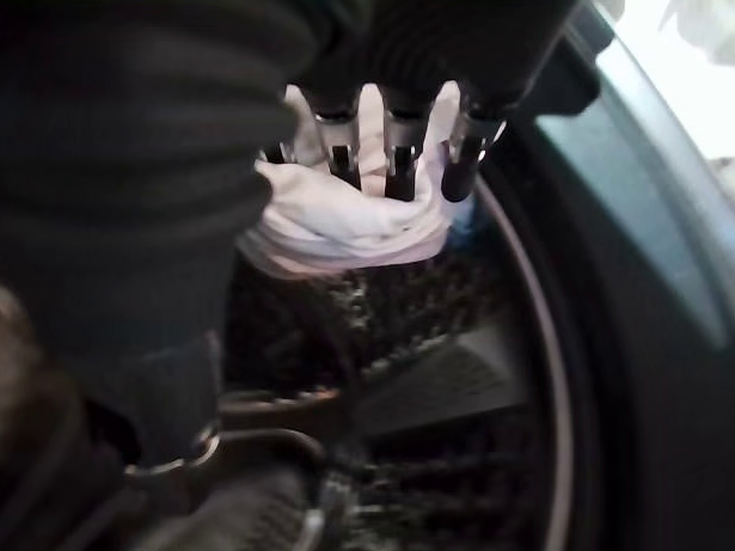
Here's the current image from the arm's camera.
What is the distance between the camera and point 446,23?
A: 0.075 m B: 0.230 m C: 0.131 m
A
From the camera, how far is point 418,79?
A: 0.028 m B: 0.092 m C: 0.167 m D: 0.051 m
B
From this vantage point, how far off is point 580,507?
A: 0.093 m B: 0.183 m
B
